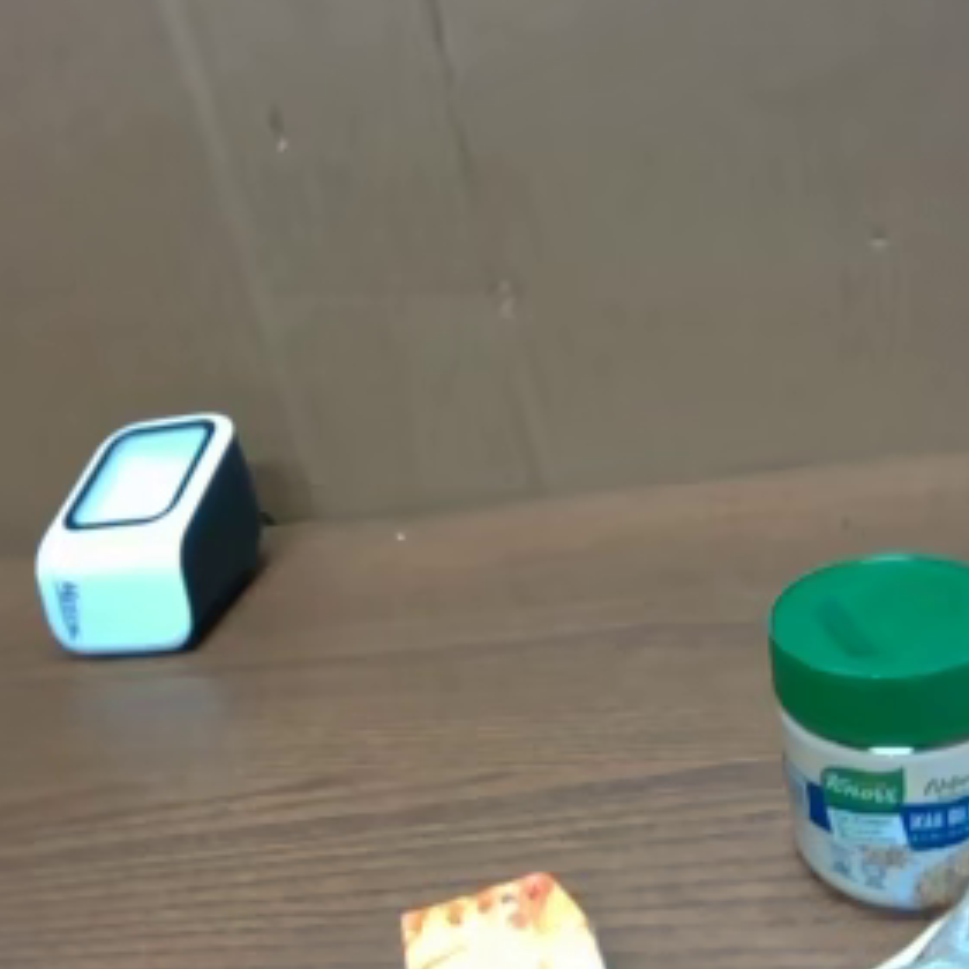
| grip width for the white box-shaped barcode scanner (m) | 0.118 |
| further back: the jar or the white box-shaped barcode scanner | white box-shaped barcode scanner |
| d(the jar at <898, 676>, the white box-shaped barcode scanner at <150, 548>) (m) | 0.390 |
